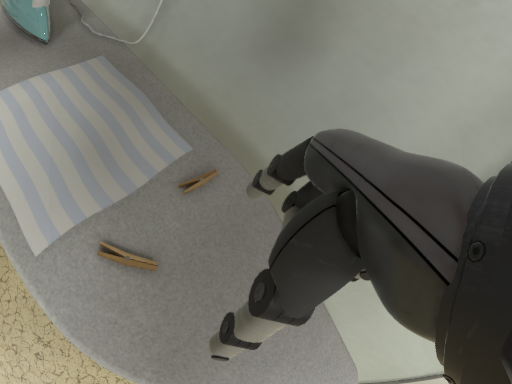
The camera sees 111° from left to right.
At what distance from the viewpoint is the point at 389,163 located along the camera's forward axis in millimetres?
66

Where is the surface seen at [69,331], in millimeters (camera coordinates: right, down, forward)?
(-191, 143, 196)

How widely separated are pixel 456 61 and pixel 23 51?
721 mm

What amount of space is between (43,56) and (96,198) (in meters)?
0.325

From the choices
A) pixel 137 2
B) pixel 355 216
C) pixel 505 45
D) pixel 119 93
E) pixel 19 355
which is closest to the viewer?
pixel 355 216

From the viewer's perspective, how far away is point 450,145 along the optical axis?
323 millimetres

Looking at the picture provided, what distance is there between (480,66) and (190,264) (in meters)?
0.483

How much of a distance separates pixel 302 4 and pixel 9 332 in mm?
1356

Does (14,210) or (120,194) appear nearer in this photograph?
(14,210)

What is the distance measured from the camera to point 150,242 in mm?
301

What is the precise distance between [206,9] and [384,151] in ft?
1.624

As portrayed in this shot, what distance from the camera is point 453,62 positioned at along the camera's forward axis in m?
0.265

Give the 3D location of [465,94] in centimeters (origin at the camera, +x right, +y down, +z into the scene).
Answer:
(30.1, -14.0, 27.6)

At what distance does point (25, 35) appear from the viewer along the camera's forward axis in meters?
0.318

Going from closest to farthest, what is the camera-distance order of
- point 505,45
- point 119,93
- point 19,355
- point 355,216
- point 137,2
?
point 355,216 → point 505,45 → point 119,93 → point 137,2 → point 19,355

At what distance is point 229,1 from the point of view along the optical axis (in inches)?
15.17

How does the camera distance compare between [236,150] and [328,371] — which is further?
[236,150]

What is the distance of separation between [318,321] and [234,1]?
0.557 metres

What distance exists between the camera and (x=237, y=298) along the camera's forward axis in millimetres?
324

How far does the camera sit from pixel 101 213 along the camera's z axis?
0.282m

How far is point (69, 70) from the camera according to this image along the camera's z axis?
1.138ft

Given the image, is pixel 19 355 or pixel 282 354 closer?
pixel 282 354

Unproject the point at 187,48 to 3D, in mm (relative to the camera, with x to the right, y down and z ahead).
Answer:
(-143, -299, 480)
